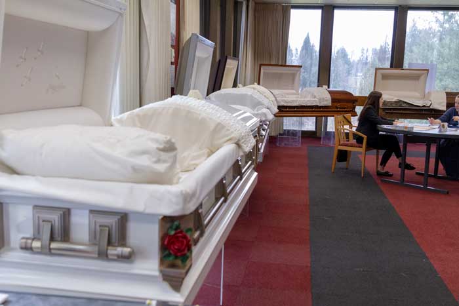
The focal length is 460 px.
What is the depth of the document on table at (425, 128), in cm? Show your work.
Endpoints: (413, 128), (438, 127)
Real size ~ 31.8 cm
Apparent size = sqrt((438 - 413)**2 + (128 - 127)**2) = 25 px
Depth = focal length * real size / apparent size = 460 * 31.8 / 25 = 585.1 cm
